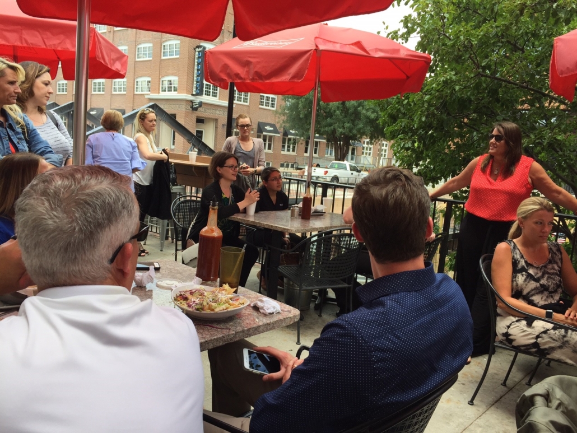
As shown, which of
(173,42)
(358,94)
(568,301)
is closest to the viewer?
(568,301)

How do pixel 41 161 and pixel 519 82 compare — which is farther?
pixel 519 82

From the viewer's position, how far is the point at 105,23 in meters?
2.65

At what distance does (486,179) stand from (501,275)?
107cm

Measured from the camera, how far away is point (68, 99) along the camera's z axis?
3881 cm

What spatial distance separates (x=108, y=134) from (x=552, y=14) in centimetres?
552

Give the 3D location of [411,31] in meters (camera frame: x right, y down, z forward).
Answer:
(1.98, -2.98, 7.41)

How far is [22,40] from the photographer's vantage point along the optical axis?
4504 millimetres

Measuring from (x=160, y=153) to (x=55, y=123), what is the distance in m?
1.36

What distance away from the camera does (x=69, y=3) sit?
2.36 m

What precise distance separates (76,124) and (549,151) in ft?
20.7

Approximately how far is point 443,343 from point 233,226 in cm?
336

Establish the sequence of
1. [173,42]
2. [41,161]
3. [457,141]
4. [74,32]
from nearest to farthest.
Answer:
[41,161] → [74,32] → [457,141] → [173,42]

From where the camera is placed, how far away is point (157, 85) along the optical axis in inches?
1337

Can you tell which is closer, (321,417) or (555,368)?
(321,417)

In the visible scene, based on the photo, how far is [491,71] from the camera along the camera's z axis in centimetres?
669

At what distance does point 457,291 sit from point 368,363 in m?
0.47

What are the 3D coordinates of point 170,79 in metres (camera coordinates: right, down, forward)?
(-8.53, -9.89, 33.31)

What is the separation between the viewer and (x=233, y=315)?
1.81 m

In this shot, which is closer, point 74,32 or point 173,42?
point 74,32

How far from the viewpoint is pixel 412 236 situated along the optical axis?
1.33 meters

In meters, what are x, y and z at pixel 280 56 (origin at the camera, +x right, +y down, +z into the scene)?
(-0.07, -1.43, 4.12)

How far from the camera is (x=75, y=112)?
2098 mm
